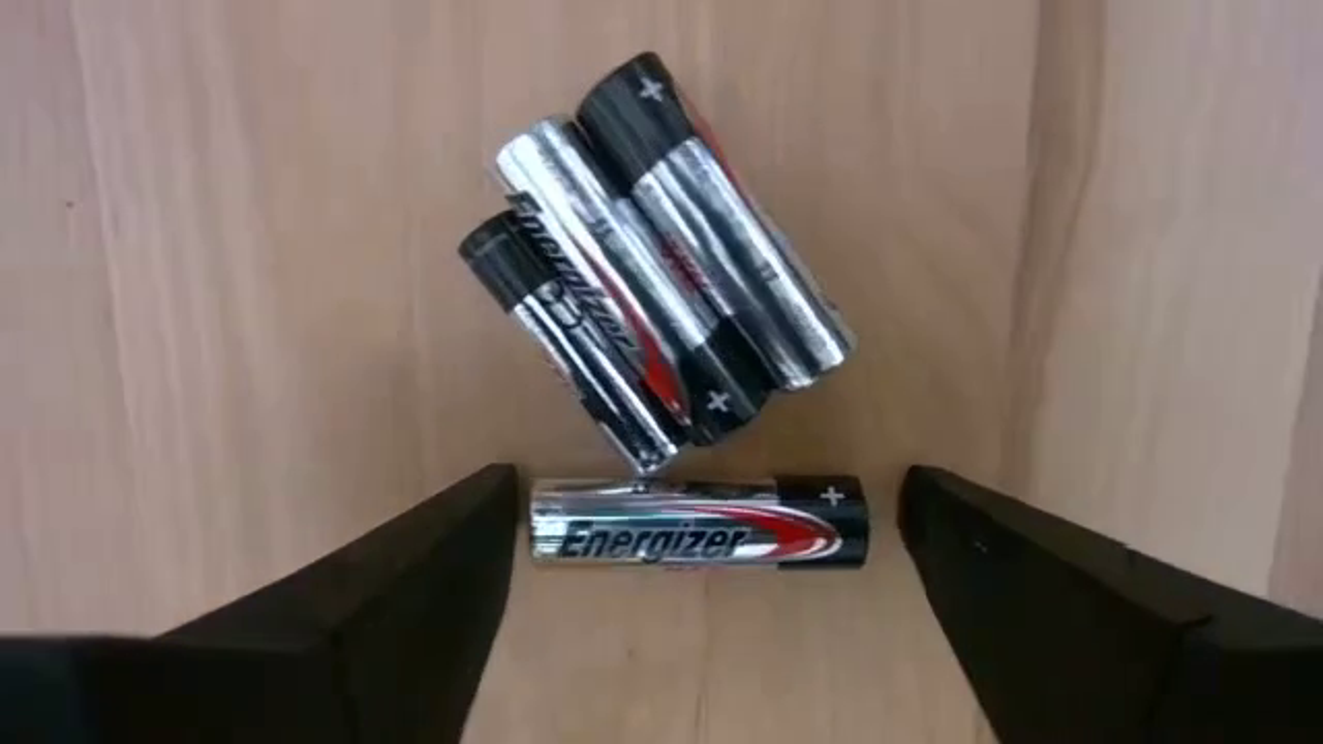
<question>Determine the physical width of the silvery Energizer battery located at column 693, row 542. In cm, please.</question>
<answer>~1.2 centimeters</answer>
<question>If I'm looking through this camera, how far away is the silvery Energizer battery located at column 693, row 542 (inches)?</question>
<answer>~3.7 inches</answer>
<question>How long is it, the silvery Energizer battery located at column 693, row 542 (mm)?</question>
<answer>~47 millimeters</answer>
